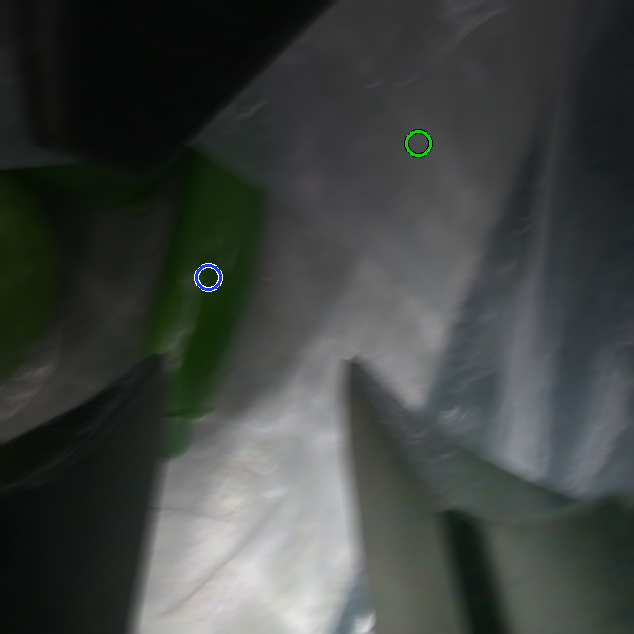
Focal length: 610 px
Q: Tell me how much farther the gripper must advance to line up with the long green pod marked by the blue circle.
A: 0.036 meters
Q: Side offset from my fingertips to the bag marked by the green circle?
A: 0.056 meters right
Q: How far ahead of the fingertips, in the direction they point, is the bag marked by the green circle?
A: 0.108 meters
